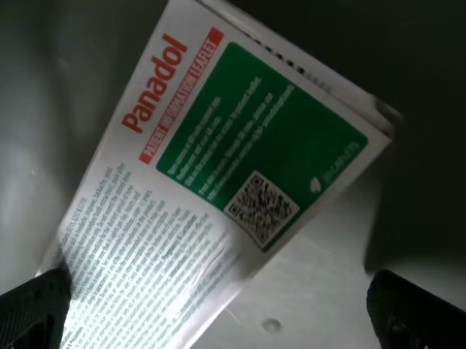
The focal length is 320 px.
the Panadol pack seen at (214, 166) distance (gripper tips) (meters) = 0.04
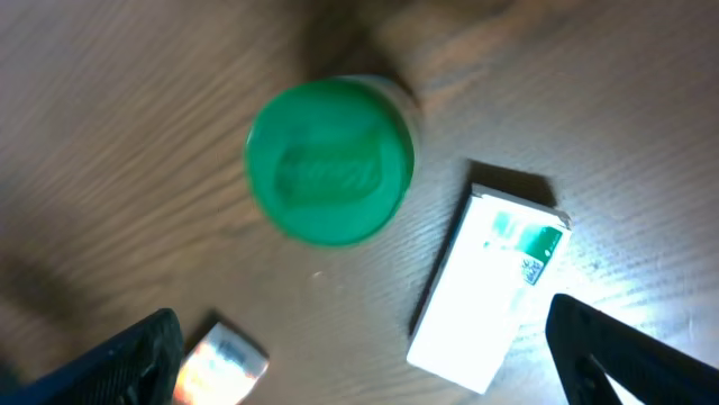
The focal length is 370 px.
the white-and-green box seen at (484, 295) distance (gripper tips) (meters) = 0.14
